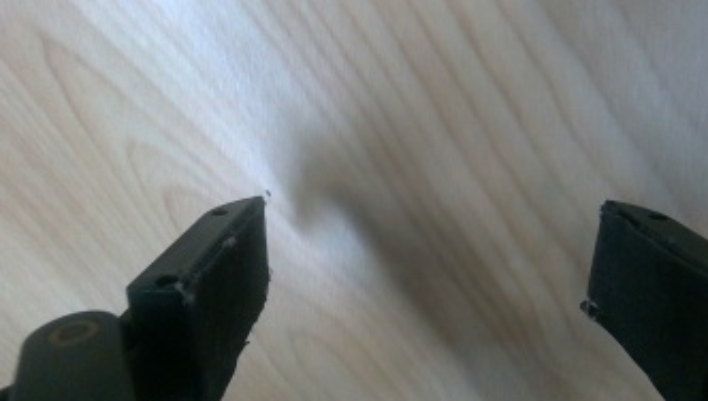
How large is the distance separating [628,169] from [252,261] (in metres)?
0.088

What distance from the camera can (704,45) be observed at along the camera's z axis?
0.096m

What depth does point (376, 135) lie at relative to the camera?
112 mm

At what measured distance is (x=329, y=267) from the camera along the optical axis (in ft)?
0.406

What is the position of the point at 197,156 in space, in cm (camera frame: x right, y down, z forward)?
(-3.9, -1.1, 12.0)

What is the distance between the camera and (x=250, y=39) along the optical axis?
10.9 cm

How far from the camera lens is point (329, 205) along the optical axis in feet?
0.389

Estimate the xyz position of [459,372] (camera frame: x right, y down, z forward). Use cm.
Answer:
(3.0, 4.8, 12.8)

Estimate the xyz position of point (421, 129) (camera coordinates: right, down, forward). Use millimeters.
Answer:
(16, -17, 110)

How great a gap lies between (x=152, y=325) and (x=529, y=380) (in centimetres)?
10.3

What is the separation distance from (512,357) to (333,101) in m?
0.084

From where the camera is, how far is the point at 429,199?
0.115 m

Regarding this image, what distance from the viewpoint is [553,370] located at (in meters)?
0.124

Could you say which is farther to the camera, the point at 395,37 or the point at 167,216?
the point at 167,216

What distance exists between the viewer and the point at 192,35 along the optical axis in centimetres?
11.1

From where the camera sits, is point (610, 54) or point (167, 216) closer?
point (610, 54)

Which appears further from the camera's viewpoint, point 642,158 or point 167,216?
point 167,216

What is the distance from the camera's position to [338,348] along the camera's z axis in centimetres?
13.1

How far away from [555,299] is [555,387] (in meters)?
0.028

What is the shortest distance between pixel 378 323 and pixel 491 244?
0.038 m

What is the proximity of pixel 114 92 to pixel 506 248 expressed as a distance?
0.346 ft
